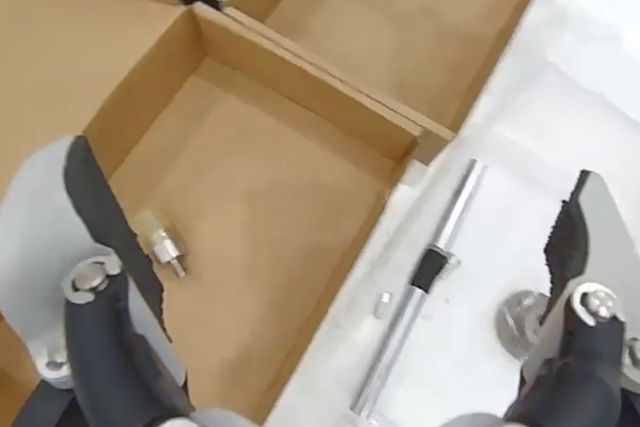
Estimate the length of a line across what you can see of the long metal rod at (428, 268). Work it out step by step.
Physical size ~ 22.7 cm
Endpoints: (357, 413), (481, 162)
Apparent size = sqrt((481 - 357)**2 + (413 - 162)**2) = 280 px
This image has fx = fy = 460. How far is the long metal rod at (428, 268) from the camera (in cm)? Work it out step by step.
Distance = focal length * physical size / apparent size = 460 * 22.7 / 280 = 37.3 cm
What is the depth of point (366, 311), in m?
0.365
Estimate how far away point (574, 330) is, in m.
0.082
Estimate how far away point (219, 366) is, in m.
0.337
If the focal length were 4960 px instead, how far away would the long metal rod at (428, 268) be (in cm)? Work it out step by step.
Distance = focal length * physical size / apparent size = 4960 * 22.7 / 280 = 402.1 cm
